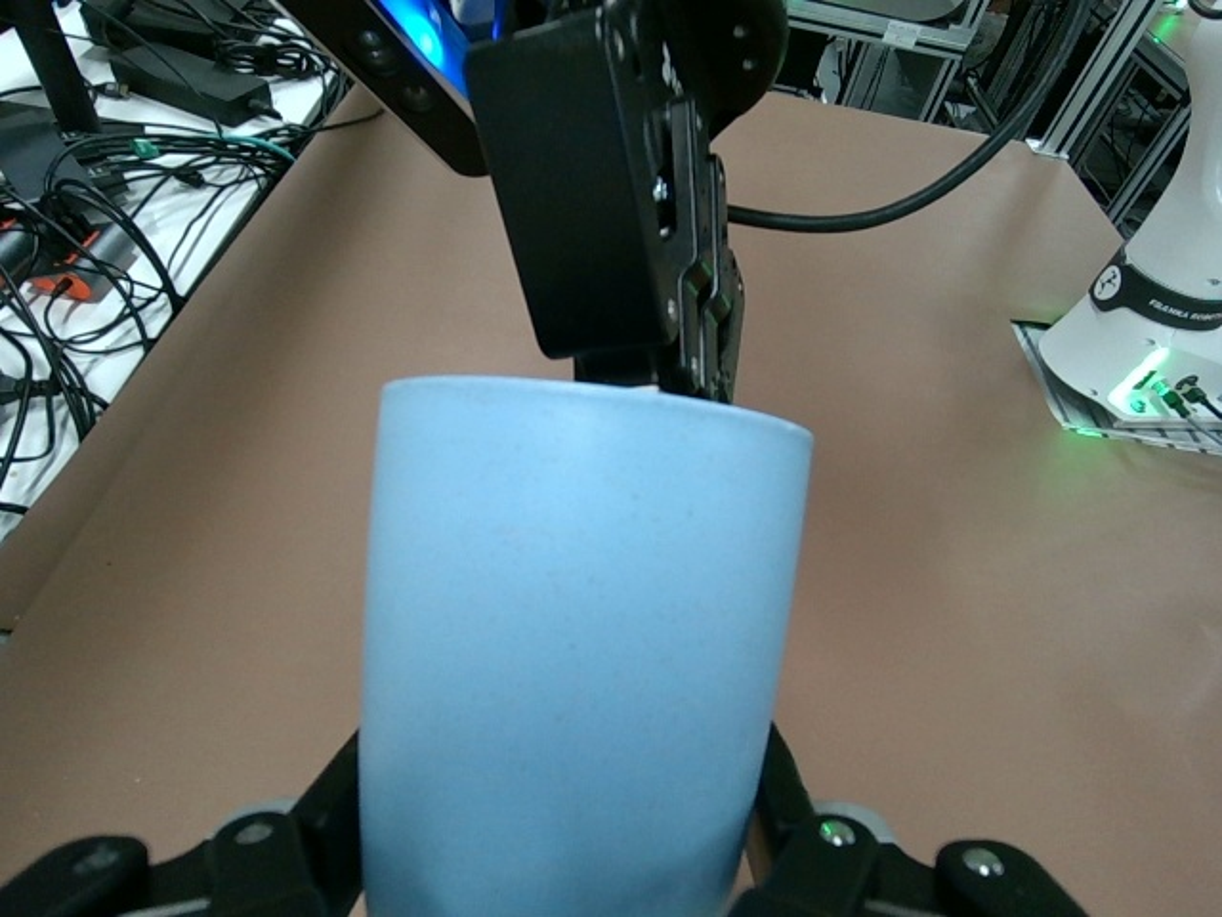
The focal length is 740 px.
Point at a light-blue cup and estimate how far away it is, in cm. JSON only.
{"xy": [583, 545], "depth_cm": 9.6}
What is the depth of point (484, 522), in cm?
9.7
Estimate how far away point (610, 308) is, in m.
0.137
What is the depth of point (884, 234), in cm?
103.7
